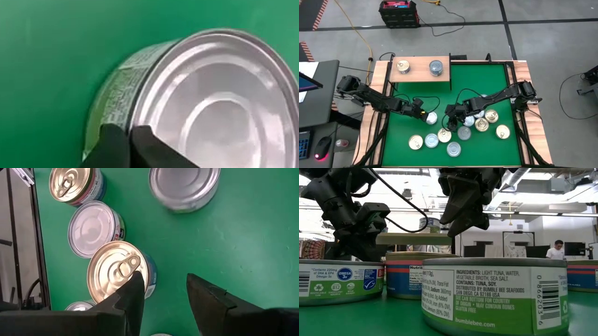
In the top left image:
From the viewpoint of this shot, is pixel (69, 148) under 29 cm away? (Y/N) Y
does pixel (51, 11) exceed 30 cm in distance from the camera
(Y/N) N
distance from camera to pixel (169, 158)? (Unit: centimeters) Approximately 8.3 cm.
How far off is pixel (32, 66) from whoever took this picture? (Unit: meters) It's roughly 0.117 m from the lens.
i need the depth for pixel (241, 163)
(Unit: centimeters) The camera is 15.7 cm from pixel (241, 163).
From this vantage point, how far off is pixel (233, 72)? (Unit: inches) 5.9 in from the camera.
